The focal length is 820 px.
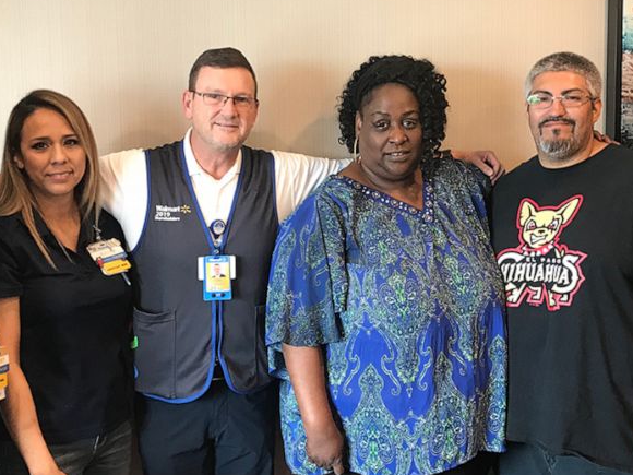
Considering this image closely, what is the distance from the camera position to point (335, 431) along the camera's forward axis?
200 cm

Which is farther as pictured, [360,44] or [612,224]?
[360,44]

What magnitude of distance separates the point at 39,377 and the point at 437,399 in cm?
96

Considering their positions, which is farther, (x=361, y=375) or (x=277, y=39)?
(x=277, y=39)

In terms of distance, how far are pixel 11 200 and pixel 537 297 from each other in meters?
1.28

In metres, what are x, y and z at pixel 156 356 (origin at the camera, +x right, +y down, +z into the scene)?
(-0.41, 0.31, 2.14)

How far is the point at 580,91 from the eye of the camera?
1.99 meters

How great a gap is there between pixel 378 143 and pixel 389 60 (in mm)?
288

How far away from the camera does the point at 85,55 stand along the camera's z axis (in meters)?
2.37

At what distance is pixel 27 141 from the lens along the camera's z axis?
6.50ft

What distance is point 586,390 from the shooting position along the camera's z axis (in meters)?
1.94

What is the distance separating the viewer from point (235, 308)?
2132 mm

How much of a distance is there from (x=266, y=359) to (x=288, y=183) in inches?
18.9

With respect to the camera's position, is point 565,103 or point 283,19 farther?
point 283,19

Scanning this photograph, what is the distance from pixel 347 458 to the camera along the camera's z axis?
2040 millimetres

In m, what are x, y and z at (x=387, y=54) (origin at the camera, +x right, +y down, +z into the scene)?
(0.22, -0.55, 2.49)

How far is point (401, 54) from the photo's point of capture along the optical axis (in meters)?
2.48

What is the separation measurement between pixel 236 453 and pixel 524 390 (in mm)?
794

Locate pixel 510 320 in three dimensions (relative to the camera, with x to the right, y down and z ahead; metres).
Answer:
(0.49, 0.21, 2.05)

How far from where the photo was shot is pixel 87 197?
2051mm

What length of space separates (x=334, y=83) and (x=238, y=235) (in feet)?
2.04
